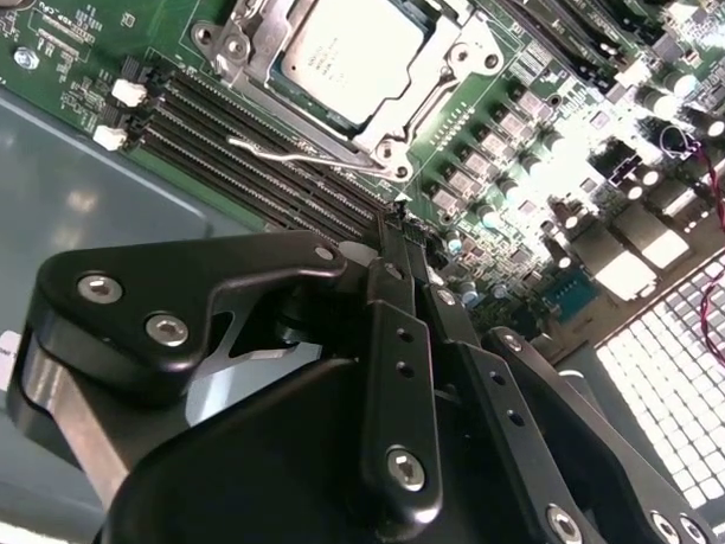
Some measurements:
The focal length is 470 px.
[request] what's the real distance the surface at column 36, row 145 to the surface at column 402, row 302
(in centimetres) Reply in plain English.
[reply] My estimate is 15.8cm.
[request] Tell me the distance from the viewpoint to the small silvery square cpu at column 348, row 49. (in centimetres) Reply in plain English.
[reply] It's roughly 16.9cm from the lens.
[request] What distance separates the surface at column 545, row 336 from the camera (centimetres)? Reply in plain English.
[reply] Its depth is about 23.0cm.
